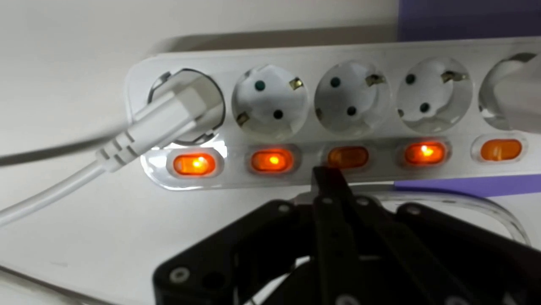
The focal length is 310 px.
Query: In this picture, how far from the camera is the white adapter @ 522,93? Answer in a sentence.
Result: The image puts the white adapter @ 522,93 at a depth of 13.7 cm.
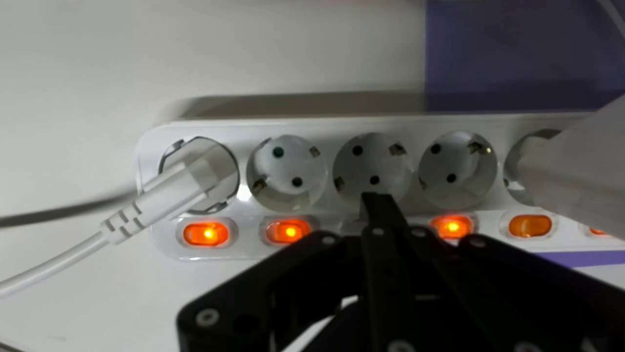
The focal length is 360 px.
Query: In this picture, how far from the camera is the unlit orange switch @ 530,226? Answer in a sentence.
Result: The image puts the unlit orange switch @ 530,226 at a depth of 18.5 cm.
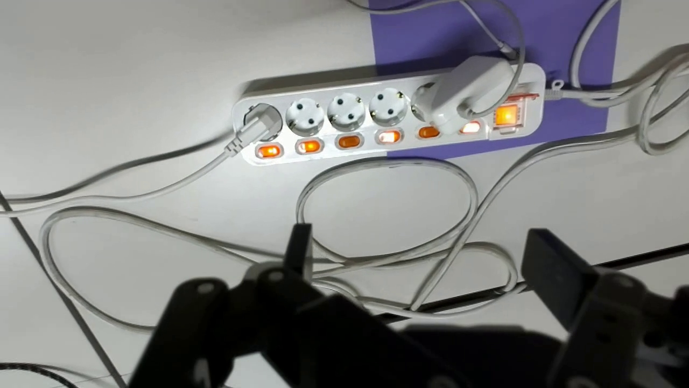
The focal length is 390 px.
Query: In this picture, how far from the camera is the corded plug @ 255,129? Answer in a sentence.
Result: The image puts the corded plug @ 255,129 at a depth of 37.5 cm.
